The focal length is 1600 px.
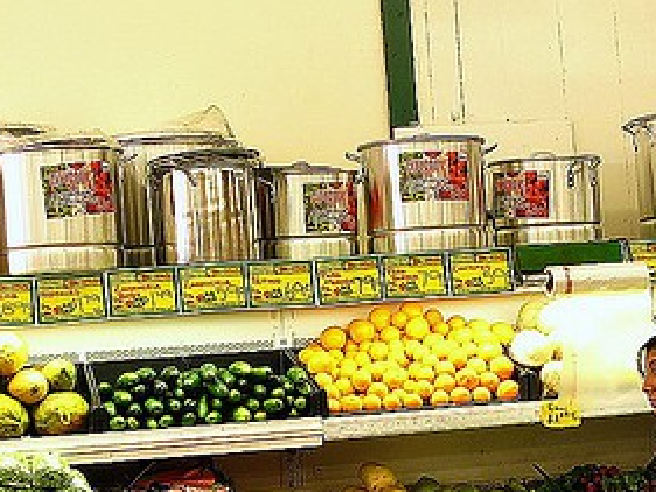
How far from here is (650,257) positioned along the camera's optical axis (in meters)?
5.87

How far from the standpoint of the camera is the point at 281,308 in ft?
18.5

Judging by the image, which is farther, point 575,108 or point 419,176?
point 575,108

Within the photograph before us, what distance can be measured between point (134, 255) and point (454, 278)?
116cm

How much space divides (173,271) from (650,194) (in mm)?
1979

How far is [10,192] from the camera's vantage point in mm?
5378

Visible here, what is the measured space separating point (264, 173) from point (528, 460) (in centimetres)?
171

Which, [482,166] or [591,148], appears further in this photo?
[591,148]

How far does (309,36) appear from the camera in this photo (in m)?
6.71

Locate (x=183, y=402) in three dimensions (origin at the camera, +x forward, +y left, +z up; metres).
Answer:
(5.20, 0.47, -0.51)

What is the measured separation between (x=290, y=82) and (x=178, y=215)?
1.36m

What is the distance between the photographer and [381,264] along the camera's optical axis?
558cm

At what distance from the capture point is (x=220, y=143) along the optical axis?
19.5 feet

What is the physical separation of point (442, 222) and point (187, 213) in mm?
922

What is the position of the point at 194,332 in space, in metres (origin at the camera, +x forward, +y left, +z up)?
(5.68, 0.48, -0.31)

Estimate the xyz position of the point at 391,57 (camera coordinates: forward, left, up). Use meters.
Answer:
(6.74, -0.26, 0.79)

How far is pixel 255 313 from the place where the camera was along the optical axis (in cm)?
573

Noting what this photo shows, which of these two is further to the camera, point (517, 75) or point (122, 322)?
point (517, 75)

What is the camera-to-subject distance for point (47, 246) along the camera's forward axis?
5348mm

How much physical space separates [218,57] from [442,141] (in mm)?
1307

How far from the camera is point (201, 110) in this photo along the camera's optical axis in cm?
657
